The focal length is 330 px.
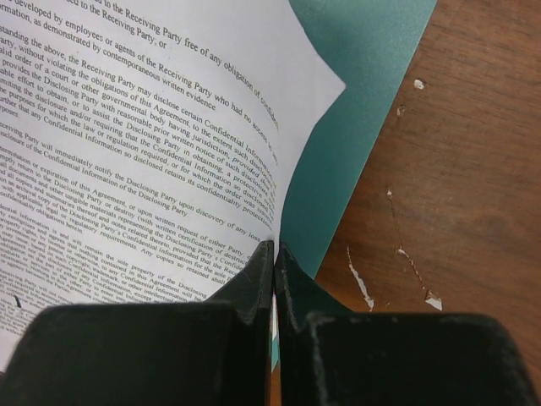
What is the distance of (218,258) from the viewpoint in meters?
0.160

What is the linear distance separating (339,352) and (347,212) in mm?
115

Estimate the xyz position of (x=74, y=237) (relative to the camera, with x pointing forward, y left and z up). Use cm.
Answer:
(17.0, 10.3, -1.5)

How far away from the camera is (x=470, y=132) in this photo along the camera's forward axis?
0.396ft

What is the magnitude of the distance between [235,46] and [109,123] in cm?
6.4

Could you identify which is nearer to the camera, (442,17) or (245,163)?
(442,17)

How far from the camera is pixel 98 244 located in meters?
0.169

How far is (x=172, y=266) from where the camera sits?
166 millimetres

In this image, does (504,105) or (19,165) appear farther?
(19,165)

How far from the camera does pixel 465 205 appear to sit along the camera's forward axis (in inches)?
5.16

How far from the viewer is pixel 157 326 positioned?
0.032 m

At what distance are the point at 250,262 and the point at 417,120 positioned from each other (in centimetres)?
8.1

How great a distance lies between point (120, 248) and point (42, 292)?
2.69 inches

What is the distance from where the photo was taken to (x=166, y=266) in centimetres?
16.7

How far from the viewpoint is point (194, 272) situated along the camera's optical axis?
0.542 ft

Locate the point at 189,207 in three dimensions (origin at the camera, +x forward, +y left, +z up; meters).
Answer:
(0.152, 0.039, 0.000)

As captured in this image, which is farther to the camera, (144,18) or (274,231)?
(274,231)
